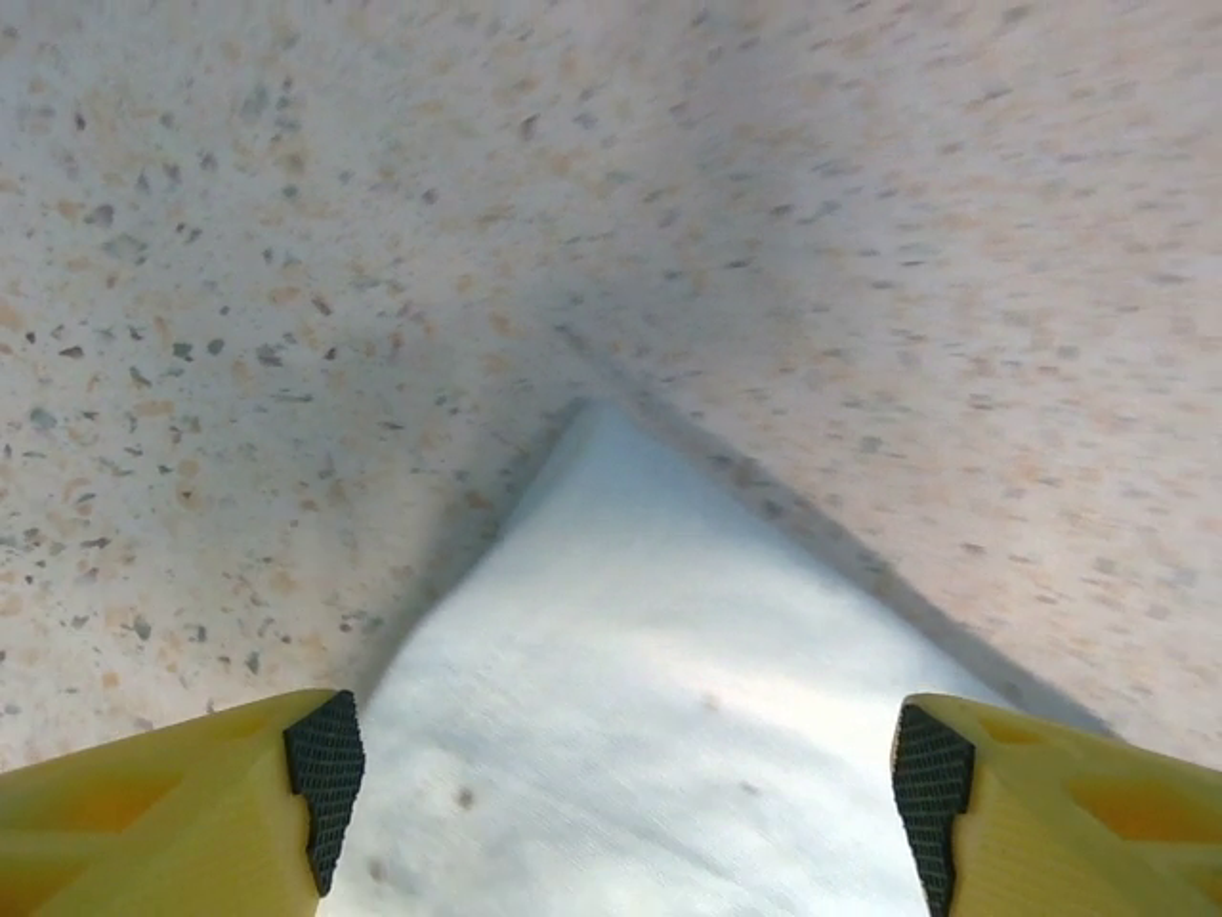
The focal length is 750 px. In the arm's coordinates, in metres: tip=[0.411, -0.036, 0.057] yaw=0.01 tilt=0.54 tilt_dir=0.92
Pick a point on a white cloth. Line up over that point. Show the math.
White cloth: at (638, 721)
Where the gripper would land: (539, 636)
Offset right in the image ≈ 0.019 m
Offset up in the image ≈ -0.018 m
Image right, in the arm's axes = (cos(yaw), sin(yaw)) = (cos(0.01), sin(0.01)) = (1.000, 0.010)
Image up, in the arm's axes = (-sin(yaw), cos(yaw)) = (-0.010, 1.000)
Move = offset right × image right + offset up × image up = 0.019 × (1.000, 0.010) + (-0.018) × (-0.010, 1.000) = (0.019, -0.018) m
Target = tip + move = (0.411, -0.036) + (0.019, -0.018) = (0.430, -0.054) m
Length of the move = √(0.019² + (-0.018)²) = 0.026 m
Already lined up (within 0.02 m)? 0.026 ≥ 0.02, so no
